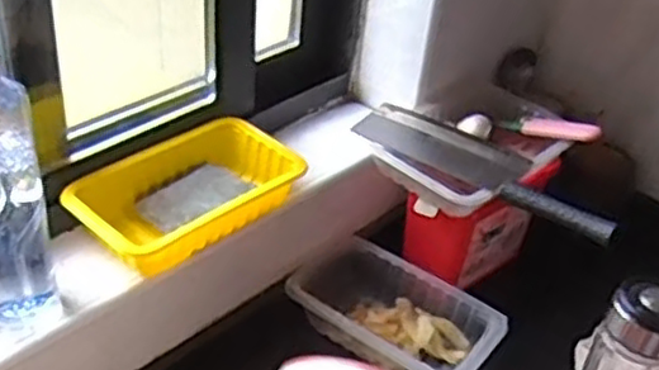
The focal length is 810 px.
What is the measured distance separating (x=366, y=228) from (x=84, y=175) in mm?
336

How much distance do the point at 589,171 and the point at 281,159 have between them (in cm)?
47.1

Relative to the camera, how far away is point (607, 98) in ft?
3.43

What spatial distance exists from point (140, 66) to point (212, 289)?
119.0 cm

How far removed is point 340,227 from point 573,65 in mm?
384

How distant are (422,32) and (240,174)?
0.25 meters

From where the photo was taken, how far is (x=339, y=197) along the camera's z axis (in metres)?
0.89

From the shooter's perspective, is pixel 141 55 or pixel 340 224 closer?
pixel 340 224

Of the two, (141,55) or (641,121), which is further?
(141,55)

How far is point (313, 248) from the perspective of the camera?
89.8cm

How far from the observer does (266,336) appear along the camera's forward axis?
859 mm

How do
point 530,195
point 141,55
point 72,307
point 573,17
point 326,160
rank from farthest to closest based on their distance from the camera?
point 141,55
point 573,17
point 326,160
point 530,195
point 72,307

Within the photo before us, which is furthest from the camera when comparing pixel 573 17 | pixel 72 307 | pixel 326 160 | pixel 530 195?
pixel 573 17

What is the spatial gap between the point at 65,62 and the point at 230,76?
1135 millimetres

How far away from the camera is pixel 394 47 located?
0.92m

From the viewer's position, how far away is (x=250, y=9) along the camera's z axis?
0.80 metres

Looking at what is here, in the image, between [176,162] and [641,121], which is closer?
[176,162]

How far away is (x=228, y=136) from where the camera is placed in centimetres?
84.4

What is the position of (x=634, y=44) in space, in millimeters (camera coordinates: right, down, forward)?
(372, -171, 1010)

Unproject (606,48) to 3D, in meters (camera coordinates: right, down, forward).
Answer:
(0.343, -0.169, 1.024)

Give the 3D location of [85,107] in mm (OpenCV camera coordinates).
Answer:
(-576, -184, 1899)

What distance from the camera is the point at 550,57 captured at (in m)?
1.05

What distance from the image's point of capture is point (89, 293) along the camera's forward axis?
0.70 m
